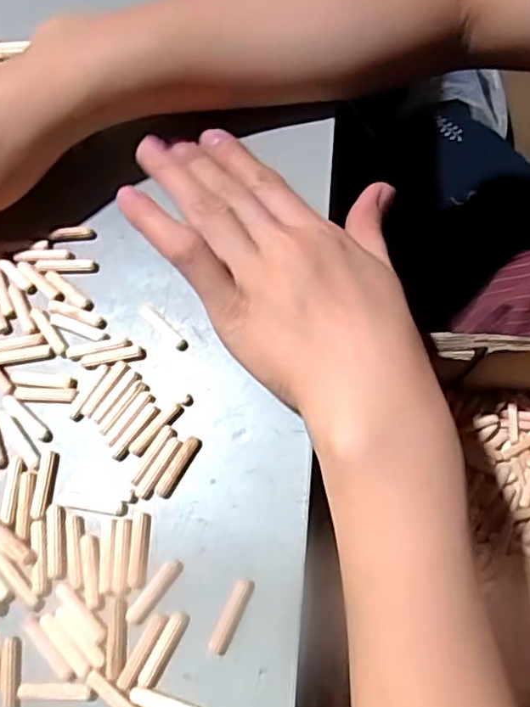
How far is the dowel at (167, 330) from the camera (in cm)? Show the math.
Endpoints: (143, 305), (186, 349)
True span ≈ 3.0 cm
Span in the image = sqrt((186 - 143)^2 + (349 - 305)^2) = 62 px
Focal length ≈ 590 px
Distance from the camera = focal length * true span / span in the image = 590 * 3.0 / 62 = 28.5 cm
